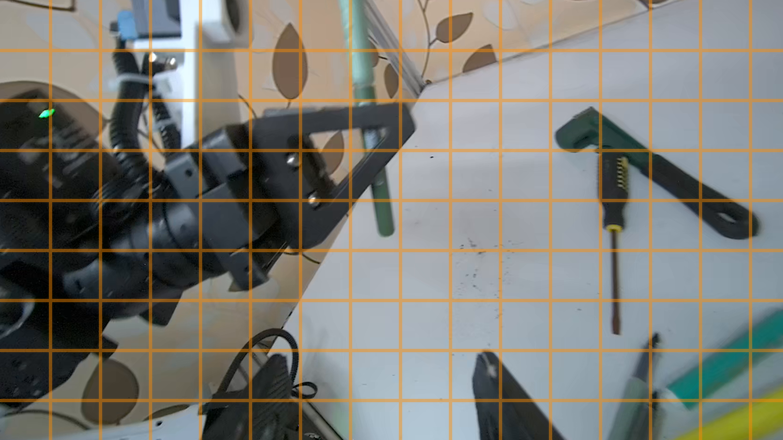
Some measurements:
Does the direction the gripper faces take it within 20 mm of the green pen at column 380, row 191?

Yes.

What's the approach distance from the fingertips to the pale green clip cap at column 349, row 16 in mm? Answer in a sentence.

Depth-wise, along the approach, the pale green clip cap at column 349, row 16 lies in front of the fingers by 113 mm.

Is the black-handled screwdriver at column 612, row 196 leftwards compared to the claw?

No.

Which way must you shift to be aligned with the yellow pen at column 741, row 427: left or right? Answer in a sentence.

The side of the gripper that the yellow pen at column 741, row 427 is on is the right.

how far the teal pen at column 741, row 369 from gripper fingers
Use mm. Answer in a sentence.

The teal pen at column 741, row 369 is located 291 mm from the end effector's fingertips.

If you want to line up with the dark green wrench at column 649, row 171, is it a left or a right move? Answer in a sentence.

With respect to the fingers, the dark green wrench at column 649, row 171 is located on the right.

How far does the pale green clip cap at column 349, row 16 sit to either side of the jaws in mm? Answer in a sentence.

In the left-right direction, the pale green clip cap at column 349, row 16 is displaced from the claw by 14 mm left.

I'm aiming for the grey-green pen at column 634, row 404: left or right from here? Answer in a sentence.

Measured against the claw, the grey-green pen at column 634, row 404 lies right.

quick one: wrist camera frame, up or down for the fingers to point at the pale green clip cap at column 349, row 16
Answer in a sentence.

To aim directly at the pale green clip cap at column 349, row 16, the end effector must shift, in its own camera frame, up.

